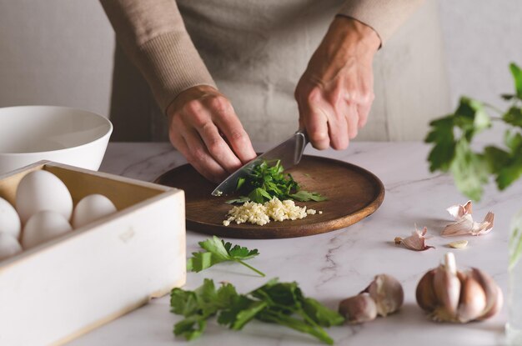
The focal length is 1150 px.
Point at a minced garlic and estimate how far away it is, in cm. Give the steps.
Pixel: (267, 212)
Edges: (227, 215), (321, 212)
Size in the image = √((321 - 227)² + (215 - 212)²) = 94 px
Real size ≈ 9.0 cm
Distance = focal length · real size / size in the image = 1150 · 9.0 / 94 = 110.1 cm
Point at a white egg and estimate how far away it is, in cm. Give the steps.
Pixel: (42, 195)
Edges: (17, 193), (72, 198)
Size in the image = √((72 - 17)² + (198 - 193)²) = 55 px
Real size ≈ 4.5 cm
Distance = focal length · real size / size in the image = 1150 · 4.5 / 55 = 94.1 cm
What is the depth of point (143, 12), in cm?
133.4
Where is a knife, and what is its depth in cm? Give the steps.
Pixel: (275, 152)
Edges: (212, 193), (308, 138)
Size in the image = √((308 - 212)² + (193 - 138)²) = 111 px
Real size ≈ 11.7 cm
Distance = focal length · real size / size in the image = 1150 · 11.7 / 111 = 121.2 cm
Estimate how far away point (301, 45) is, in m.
1.45
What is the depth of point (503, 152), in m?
0.81
